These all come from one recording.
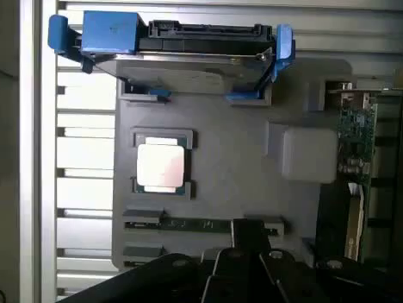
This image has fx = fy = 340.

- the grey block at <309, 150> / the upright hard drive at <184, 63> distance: 7.9 centimeters
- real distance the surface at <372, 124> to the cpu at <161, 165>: 17.6 centimeters
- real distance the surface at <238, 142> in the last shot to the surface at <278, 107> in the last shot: 4.9 centimeters
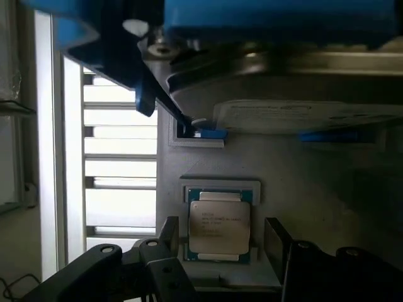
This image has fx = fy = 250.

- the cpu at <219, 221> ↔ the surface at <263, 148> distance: 6.1 centimeters
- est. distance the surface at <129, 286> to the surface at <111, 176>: 11.3 centimeters
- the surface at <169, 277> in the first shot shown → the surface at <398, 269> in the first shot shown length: 29.1 centimeters
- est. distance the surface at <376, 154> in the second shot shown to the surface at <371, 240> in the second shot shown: 6.3 centimeters
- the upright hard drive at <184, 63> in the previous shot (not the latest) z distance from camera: 17.5 centimeters
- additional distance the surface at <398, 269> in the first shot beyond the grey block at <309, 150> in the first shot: 13.3 centimeters
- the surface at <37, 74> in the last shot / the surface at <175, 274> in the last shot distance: 19.0 centimeters
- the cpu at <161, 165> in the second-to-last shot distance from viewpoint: 30.7 centimeters
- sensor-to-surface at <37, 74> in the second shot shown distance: 18.9 centimeters
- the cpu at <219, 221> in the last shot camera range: 17.2 centimeters
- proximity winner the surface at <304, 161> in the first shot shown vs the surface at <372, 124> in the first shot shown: The surface at <304, 161> in the first shot shown
